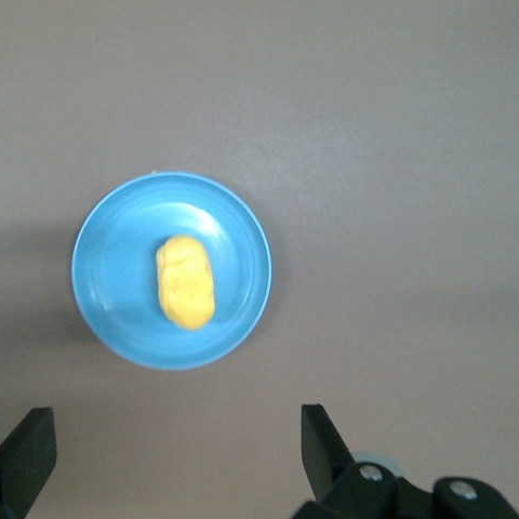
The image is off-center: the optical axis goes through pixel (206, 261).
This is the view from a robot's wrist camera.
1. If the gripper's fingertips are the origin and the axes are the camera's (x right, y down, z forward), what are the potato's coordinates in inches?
(-0.3, -1.6, 8.6)
